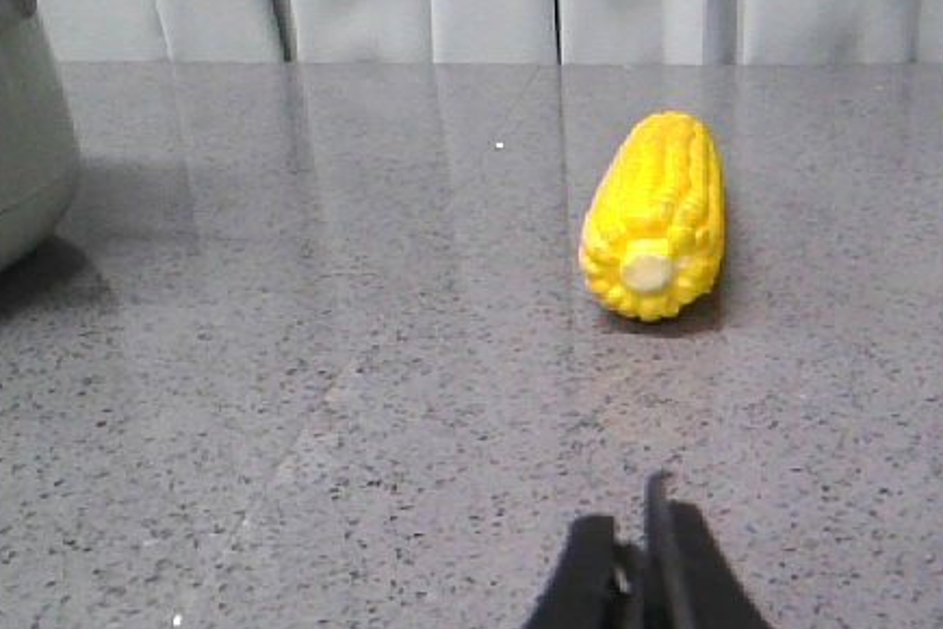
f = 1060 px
Q: How far away from the fingertips is the pot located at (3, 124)?
A: The gap is 0.357 metres.
Q: how far left or right do the fingers have to go to be in line with the corn
A: About 0.007 metres right.
Q: If the hand keeps moving straight where it points, how far until the fingertips are level with the corn?
A: 0.243 metres or so.
